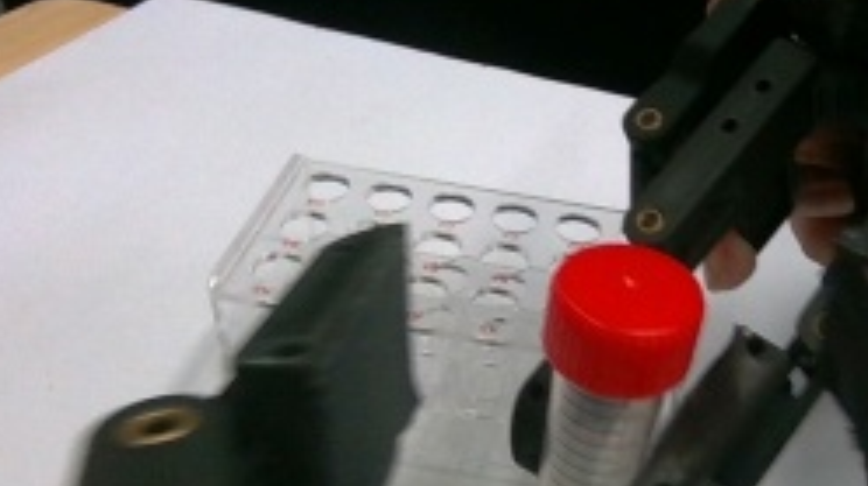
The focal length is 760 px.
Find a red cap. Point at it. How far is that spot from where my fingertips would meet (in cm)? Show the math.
Where the fingertips would meet: at (614, 307), depth ≈ 11.4 cm
Red cap: at (624, 316), depth ≈ 9.5 cm
Ahead = object depth - fingertip depth = 9.5 - 11.4 = -1.9 cm
Right of the fingertips ≈ 0.0 cm
Down from the fingertips ≈ 0.0 cm
Straight-line distance = sqrt(ahead^2 + right^2 + down^2) = sqrt((-1.9)^2 + 0.0^2 + 0.0^2) = 1.9 cm
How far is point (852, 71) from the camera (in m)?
0.151
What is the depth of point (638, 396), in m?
0.099
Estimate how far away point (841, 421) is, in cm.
31.8
